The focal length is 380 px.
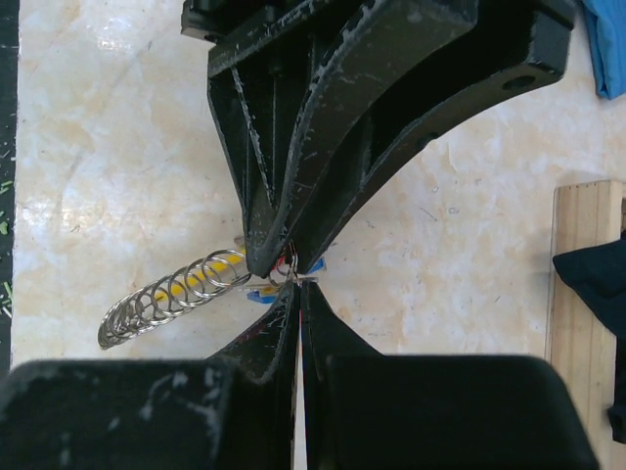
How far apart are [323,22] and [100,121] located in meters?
0.199

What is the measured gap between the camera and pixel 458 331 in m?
0.324

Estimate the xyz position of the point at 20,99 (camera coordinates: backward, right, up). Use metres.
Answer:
(-0.220, -0.170, 0.080)

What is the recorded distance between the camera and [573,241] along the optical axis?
13.50 inches

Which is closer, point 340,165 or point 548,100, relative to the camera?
point 340,165

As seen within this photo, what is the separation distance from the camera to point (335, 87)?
8.9 centimetres

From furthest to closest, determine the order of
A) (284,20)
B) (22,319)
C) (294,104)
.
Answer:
1. (22,319)
2. (294,104)
3. (284,20)

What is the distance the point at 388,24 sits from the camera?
7.1 centimetres

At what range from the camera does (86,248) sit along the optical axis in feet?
0.753

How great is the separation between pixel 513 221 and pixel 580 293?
8.0cm

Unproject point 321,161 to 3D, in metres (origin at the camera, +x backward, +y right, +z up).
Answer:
(-0.114, 0.003, 0.023)

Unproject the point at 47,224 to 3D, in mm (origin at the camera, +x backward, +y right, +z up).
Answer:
(-223, -156, 8)

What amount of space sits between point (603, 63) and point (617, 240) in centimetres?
18.6

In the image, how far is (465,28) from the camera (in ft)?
0.241

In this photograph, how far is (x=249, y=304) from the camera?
0.263 meters

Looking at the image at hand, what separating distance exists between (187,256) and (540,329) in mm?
324

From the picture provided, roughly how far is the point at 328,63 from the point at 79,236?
0.678 feet

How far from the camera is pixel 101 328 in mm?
218

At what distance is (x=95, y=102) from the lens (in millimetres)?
232

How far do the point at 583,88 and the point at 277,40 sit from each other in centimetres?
41.3

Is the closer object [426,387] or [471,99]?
[426,387]

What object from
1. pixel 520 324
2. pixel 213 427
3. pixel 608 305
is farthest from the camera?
pixel 520 324
